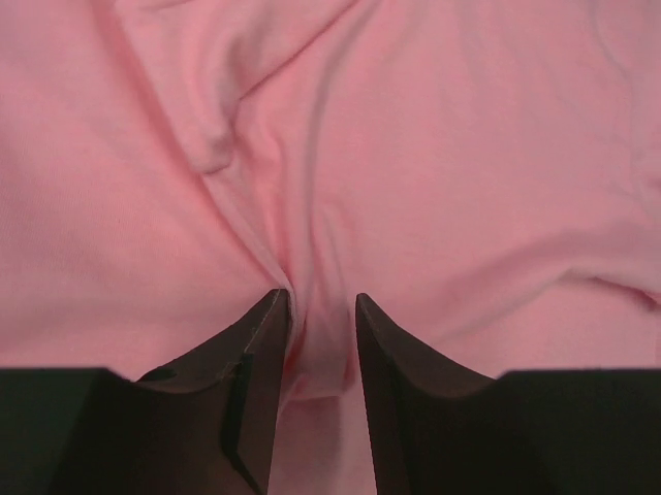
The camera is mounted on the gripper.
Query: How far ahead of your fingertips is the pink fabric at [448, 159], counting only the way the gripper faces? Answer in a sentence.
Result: Along the tool axis, the pink fabric at [448, 159] sits beyond the tool tip by 6.2 centimeters.
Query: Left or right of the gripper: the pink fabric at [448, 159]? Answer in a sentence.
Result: Measured against the claw, the pink fabric at [448, 159] lies right.
